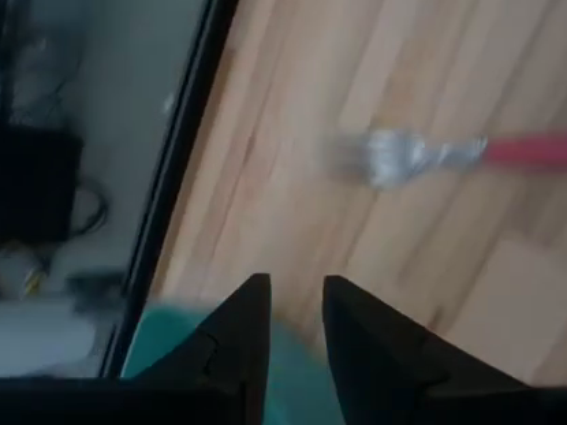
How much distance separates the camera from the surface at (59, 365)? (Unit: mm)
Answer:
roughly 2026 mm
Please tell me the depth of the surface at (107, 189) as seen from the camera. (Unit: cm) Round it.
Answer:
roughly 215 cm
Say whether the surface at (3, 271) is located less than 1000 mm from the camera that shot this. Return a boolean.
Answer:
false
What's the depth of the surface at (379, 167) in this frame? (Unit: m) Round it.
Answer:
roughly 0.27 m
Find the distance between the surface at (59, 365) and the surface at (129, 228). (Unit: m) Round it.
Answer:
roughly 0.74 m
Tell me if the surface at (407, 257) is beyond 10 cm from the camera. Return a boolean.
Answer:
true
